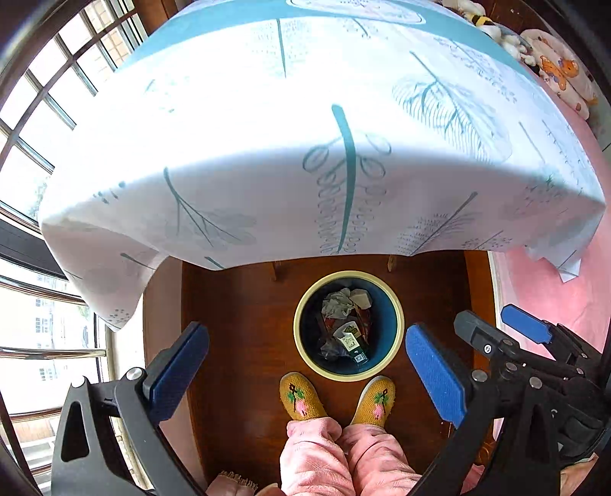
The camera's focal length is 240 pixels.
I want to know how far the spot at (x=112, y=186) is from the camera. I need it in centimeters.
9.7 cm
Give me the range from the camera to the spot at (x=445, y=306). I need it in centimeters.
70.8 cm
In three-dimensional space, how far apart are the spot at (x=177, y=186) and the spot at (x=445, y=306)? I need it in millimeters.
851 mm
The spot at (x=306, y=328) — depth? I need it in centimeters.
53.7 cm
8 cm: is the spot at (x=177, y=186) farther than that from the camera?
yes
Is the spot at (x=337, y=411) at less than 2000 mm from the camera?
yes
